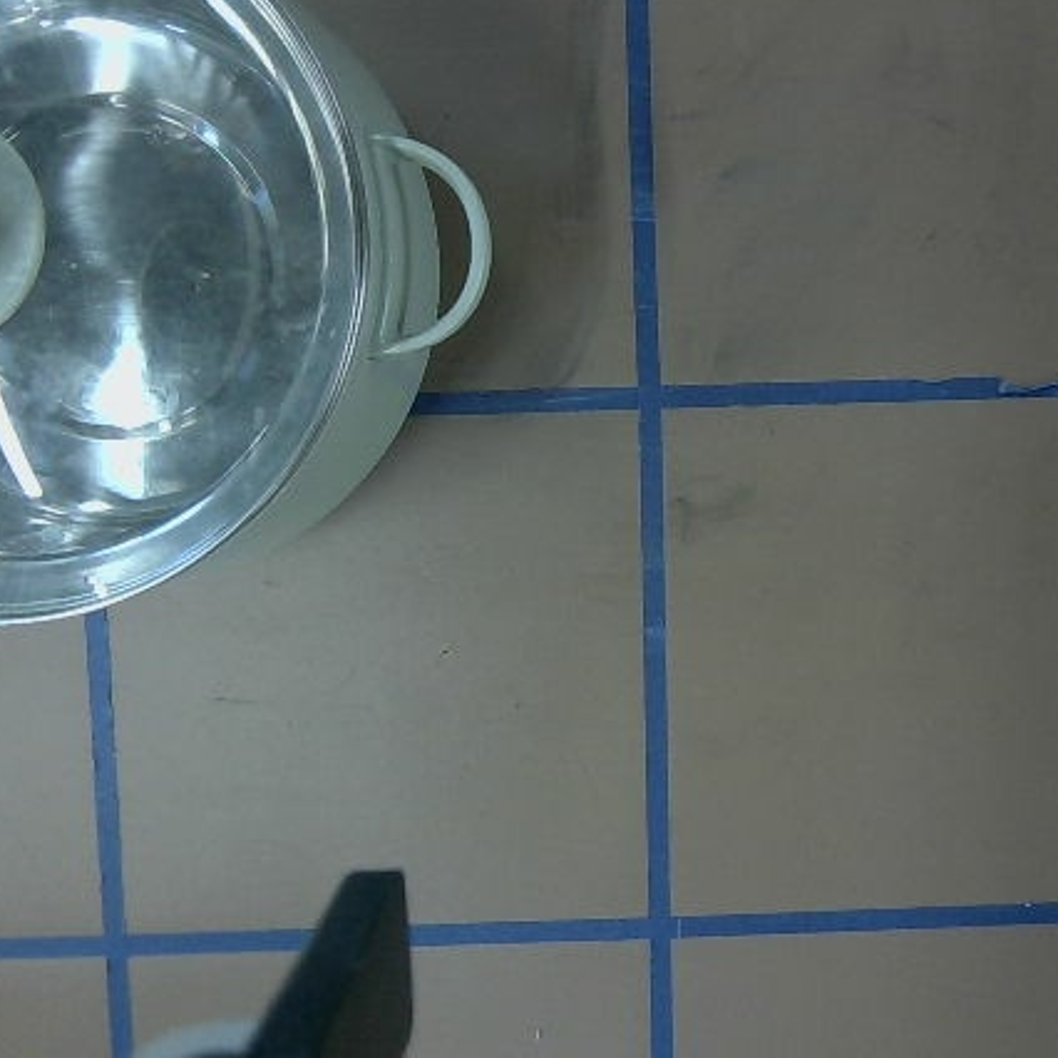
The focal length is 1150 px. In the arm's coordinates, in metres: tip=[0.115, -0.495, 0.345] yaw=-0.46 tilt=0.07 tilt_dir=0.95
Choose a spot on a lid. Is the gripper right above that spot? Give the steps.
Lid: pixel (115, 274)
Spot straight below the gripper: (686, 578)
Gap right in the picture ≈ -0.220 m
Gap up in the picture ≈ 0.129 m
Picture right, in the arm's axes = (cos(yaw), sin(yaw)) = (cos(-0.46), sin(-0.46)) = (0.896, -0.444)
Picture up, in the arm's axes = (-sin(yaw), cos(yaw)) = (0.444, 0.896)
Move = gap right · picture right + gap up · picture up = -0.220 · (0.896, -0.444) + 0.129 · (0.444, 0.896) = (-0.140, 0.213) m
Target = tip + move = (0.115, -0.495) + (-0.140, 0.213) = (-0.025, -0.282) m
Distance to move = √((-0.140)² + 0.213²) = 0.255 m
Lined up (within 0.02 m)? 0.255 ≥ 0.02, so no
